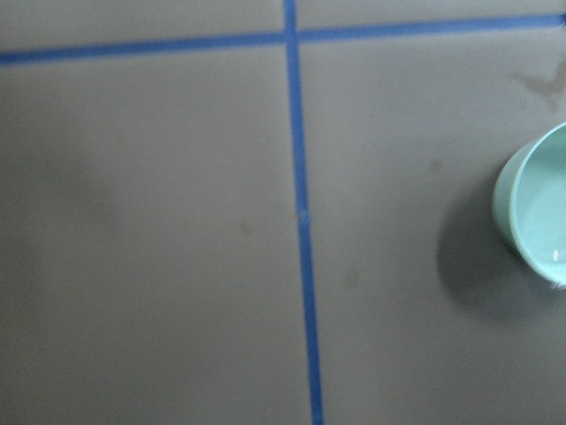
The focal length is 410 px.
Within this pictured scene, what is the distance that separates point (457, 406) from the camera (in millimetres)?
338

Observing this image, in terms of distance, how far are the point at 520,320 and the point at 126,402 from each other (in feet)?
1.062

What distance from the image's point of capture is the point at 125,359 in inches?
12.71

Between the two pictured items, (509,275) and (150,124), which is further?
(509,275)

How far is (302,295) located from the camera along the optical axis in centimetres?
32.6

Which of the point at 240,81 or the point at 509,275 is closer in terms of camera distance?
the point at 240,81

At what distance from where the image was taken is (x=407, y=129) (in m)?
0.319

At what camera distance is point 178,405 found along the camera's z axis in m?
0.327

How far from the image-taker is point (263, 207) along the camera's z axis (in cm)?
31.9

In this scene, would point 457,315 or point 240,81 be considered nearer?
point 240,81

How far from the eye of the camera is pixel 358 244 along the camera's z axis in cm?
32.5

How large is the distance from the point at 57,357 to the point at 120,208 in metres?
0.127

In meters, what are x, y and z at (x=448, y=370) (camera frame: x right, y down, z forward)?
(0.135, 0.127, 0.336)

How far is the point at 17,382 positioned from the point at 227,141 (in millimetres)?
251

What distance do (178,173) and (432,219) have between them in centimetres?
20.2

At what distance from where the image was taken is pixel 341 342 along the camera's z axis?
330mm

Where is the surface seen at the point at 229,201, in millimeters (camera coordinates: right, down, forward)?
(-42, -10, 318)

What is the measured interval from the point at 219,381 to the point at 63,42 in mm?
284

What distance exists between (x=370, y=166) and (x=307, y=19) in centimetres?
12.0

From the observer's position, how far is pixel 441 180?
12.73 inches

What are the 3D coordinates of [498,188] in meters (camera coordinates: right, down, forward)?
(0.167, -0.021, 0.320)
